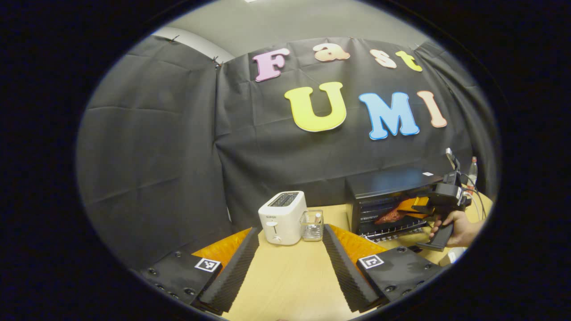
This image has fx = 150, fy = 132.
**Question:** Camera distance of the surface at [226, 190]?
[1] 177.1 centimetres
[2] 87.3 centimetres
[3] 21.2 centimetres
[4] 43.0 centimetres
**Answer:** [2] 87.3 centimetres

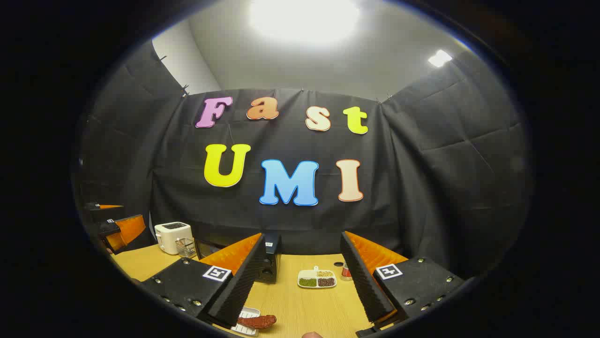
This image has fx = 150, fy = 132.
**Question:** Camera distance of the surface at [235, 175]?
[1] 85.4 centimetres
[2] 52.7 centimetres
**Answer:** [1] 85.4 centimetres

